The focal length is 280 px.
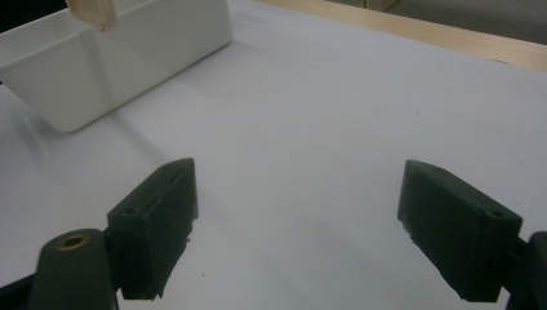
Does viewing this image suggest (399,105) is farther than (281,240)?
Yes

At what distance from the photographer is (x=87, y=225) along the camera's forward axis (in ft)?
0.79

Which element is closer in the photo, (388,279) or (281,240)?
(388,279)

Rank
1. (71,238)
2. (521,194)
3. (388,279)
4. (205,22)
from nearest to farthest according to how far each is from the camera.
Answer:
(71,238)
(388,279)
(521,194)
(205,22)

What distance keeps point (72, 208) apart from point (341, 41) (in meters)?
0.36

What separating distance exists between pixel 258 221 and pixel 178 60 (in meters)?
0.26

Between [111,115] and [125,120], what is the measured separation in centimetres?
2.8

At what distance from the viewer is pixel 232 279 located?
19.4cm

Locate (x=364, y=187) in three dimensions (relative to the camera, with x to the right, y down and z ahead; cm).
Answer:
(7.3, 2.7, 22.5)

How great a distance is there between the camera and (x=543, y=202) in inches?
7.63

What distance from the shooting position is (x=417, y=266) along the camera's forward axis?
0.18 meters

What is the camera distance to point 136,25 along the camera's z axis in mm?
313

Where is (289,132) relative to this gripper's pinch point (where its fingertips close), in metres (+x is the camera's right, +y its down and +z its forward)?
(0.008, -0.029, 0.166)

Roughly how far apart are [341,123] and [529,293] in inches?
8.91

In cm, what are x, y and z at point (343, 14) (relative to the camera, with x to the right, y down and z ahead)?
(11.9, -23.5, 47.0)

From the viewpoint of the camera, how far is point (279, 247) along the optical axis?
0.20 m

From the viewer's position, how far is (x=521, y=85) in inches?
10.59

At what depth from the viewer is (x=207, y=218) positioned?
22.8cm

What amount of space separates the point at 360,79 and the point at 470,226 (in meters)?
0.27

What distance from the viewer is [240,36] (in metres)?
0.43

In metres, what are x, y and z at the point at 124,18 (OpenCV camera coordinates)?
(-0.161, -0.148, 0.302)

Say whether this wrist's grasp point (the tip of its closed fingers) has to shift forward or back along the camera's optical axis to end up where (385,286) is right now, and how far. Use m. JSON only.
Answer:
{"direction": "forward", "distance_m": 0.064}

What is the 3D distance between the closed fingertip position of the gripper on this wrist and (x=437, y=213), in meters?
0.05

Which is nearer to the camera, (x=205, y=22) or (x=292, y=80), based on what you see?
(x=292, y=80)

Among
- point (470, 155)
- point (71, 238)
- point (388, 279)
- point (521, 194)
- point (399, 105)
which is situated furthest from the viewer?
point (399, 105)

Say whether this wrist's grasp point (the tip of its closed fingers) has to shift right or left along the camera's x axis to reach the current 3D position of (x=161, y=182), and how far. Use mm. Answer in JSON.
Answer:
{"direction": "left", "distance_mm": 40}

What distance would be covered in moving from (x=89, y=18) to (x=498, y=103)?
384mm
